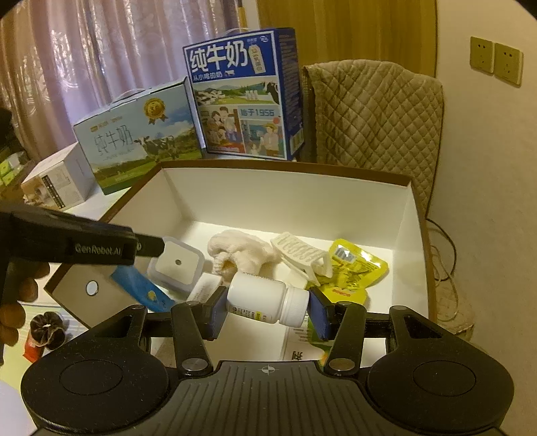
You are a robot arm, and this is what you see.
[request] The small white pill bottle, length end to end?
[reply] 42 millimetres
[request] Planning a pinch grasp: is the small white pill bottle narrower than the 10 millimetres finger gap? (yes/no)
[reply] No
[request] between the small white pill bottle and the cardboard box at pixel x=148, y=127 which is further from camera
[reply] The cardboard box
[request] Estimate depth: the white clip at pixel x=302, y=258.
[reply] 264 millimetres
